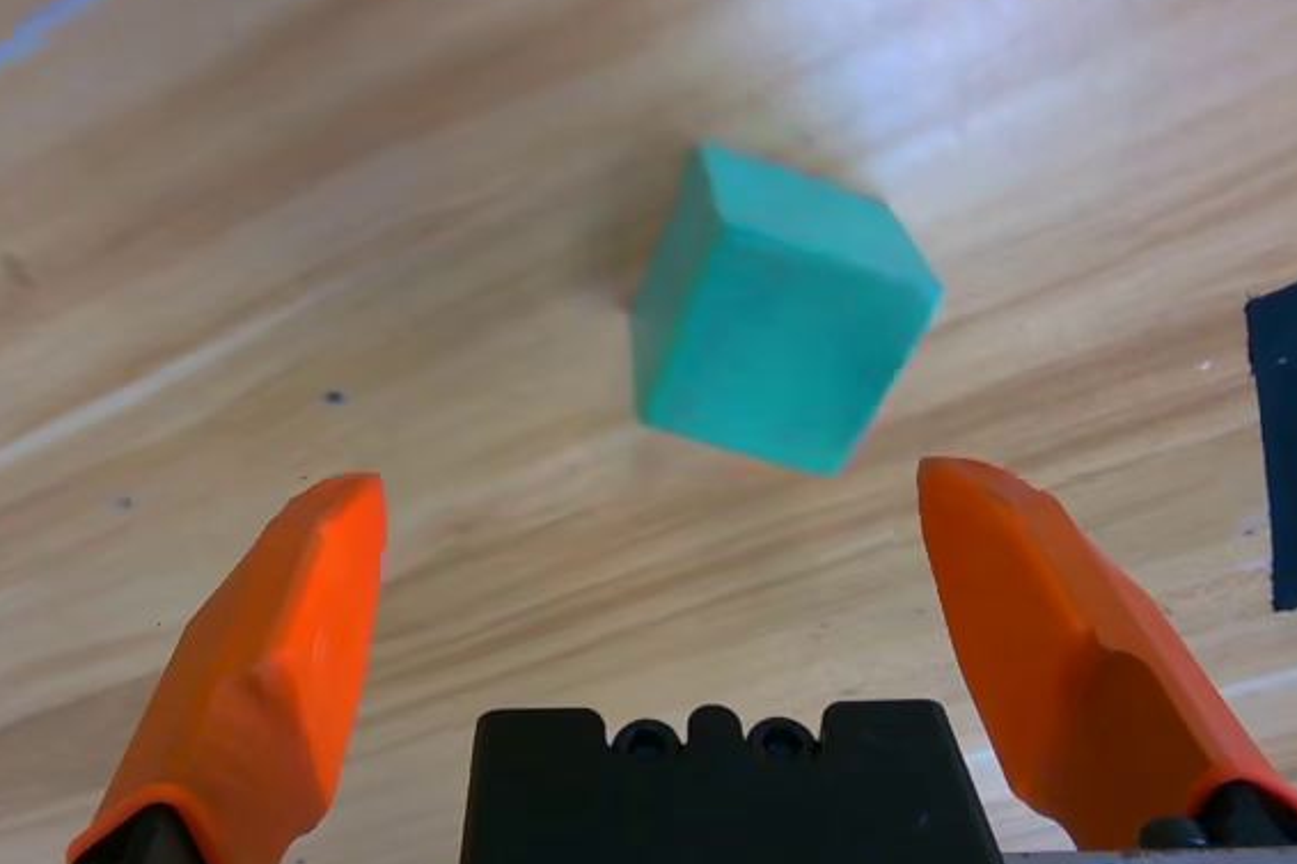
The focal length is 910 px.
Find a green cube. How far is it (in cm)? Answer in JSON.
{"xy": [777, 312], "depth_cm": 14.7}
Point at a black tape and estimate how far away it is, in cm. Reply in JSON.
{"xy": [1293, 436], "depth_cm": 20.8}
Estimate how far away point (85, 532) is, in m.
0.23
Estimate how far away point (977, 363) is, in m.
0.20
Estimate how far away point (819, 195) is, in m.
0.17
